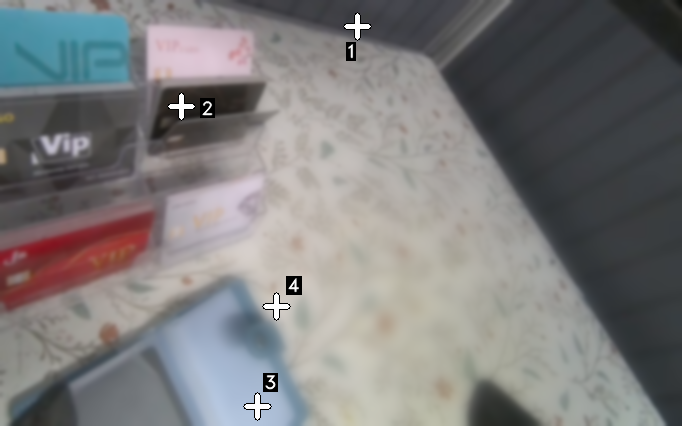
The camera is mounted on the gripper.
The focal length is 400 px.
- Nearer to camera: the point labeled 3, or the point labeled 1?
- the point labeled 3
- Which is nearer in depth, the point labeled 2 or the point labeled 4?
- the point labeled 2
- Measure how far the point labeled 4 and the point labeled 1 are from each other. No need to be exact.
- 53cm
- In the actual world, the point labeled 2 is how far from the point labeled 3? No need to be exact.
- 19cm
